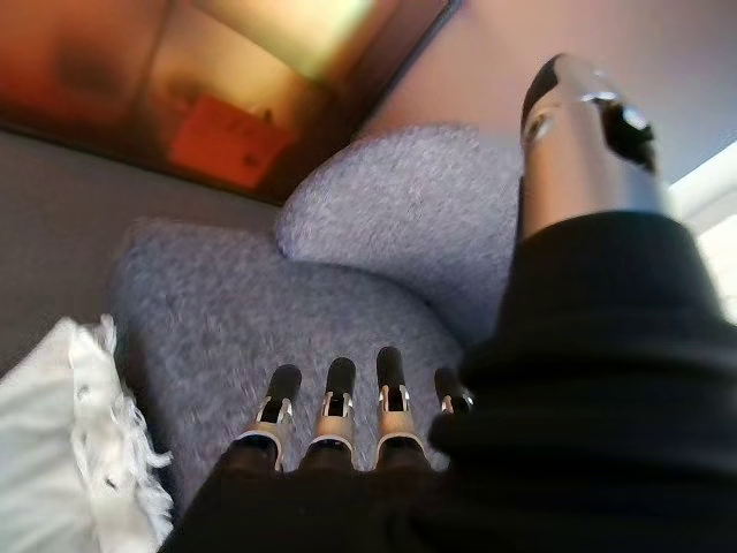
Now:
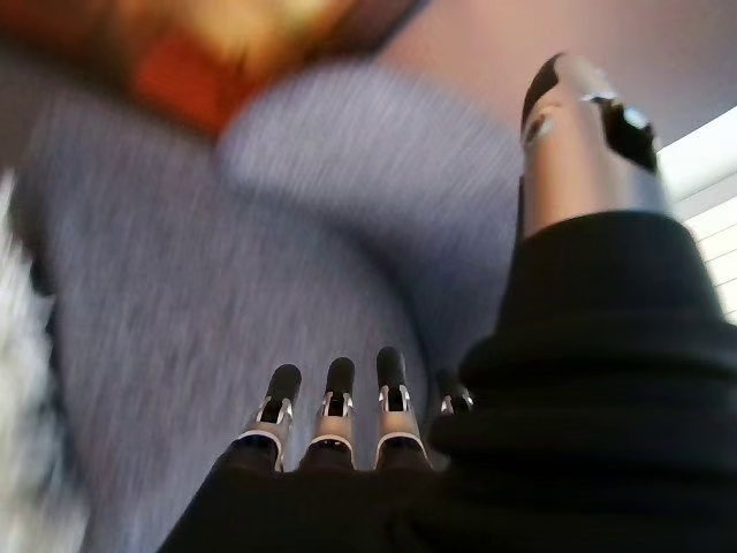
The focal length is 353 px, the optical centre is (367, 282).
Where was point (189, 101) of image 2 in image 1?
[221, 162]
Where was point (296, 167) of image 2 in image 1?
[349, 233]
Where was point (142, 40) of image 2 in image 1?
[174, 115]
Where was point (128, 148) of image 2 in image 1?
[205, 255]
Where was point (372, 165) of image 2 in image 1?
[420, 216]
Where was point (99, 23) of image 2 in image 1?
[134, 107]
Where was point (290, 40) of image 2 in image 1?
[310, 90]
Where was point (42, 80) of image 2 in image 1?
[90, 169]
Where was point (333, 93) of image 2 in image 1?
[381, 162]
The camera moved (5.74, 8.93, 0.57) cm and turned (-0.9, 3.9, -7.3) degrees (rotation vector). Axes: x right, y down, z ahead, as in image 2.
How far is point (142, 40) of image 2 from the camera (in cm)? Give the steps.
In image 1: (174, 115)
Lens distortion: small
Without the rotation = (174, 115) rotated by (0.9, -3.9, 7.3) degrees = (165, 76)
Shift in y = 76 - 40 = 36 px
Pixels from centre = 76 - 282 = -206 px
Depth = (focal length · move down - pixels from centre · move ahead) / shift = (353 · 8.93 - (-206) · 0.57) / 36 = (3152.29 - (-117.42)) / 36 = 3269.71 / 36 = 90.8 cm
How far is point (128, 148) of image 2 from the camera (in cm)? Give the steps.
In image 1: (205, 255)
Lens distortion: small
Without the rotation = (205, 255) rotated by (0.9, -3.9, 7.3) degrees = (180, 226)
Shift in y = 226 - 148 = 78 px
Pixels from centre = 226 - 282 = -56 px
Depth = (focal length · move down - pixels from centre · move ahead) / shift = (353 · 8.93 - (-56) · 0.57) / 78 = (3152.29 - (-31.92)) / 78 = 3184.21 / 78 = 40.8 cm
